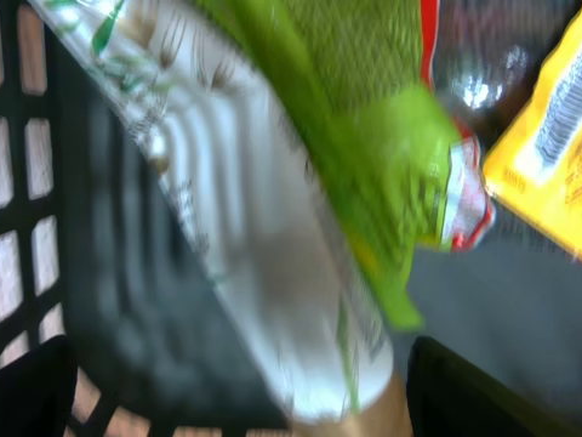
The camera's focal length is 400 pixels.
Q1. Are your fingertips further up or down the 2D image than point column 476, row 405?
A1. up

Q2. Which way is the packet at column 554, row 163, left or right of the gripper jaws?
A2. right

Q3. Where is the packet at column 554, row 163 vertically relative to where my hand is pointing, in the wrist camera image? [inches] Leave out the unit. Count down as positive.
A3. -1.4

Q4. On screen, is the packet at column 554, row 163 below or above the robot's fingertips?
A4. above

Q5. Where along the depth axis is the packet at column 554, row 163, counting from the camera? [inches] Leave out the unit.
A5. 4.7

